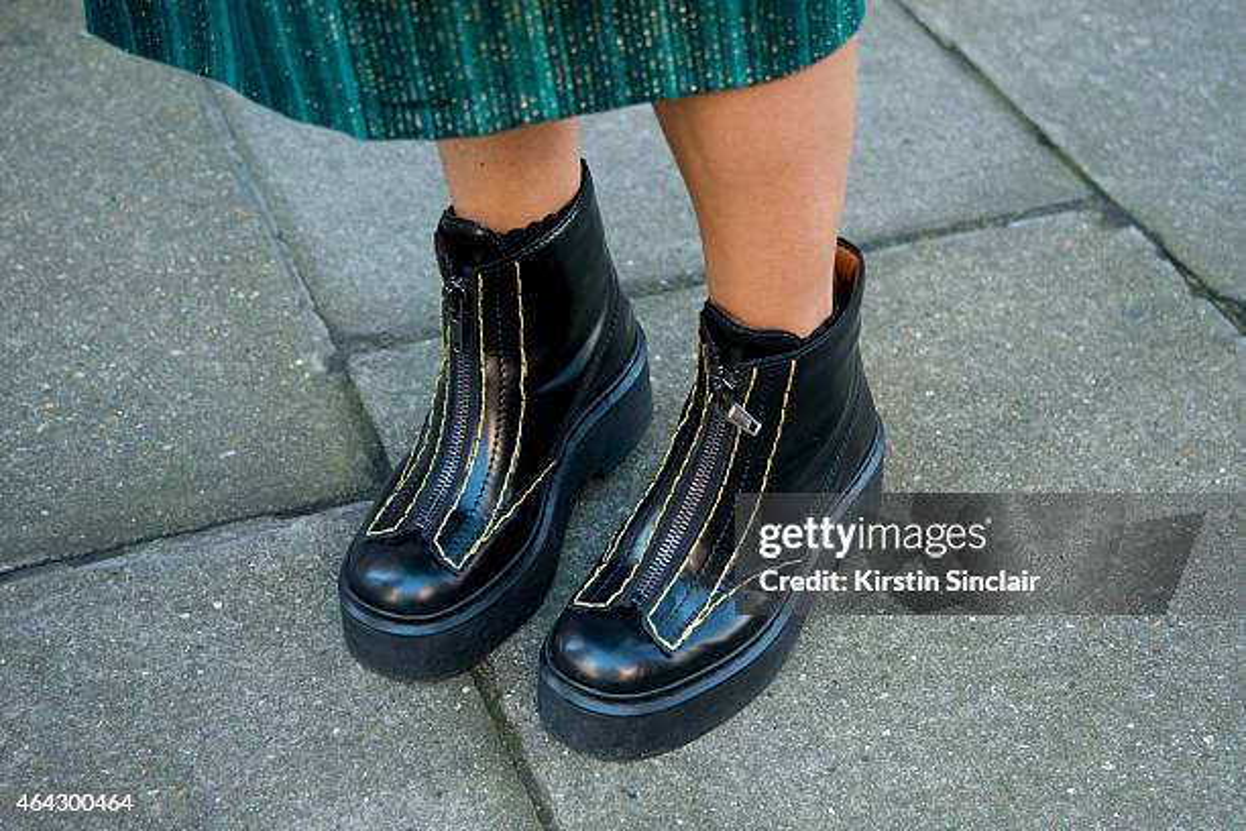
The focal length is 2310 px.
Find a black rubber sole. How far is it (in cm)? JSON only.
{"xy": [705, 689], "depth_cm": 121.8}
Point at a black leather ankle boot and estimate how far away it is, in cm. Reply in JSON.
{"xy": [497, 445], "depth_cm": 126.0}
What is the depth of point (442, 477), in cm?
126.2
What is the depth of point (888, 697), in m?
1.26
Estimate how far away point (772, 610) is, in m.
1.25
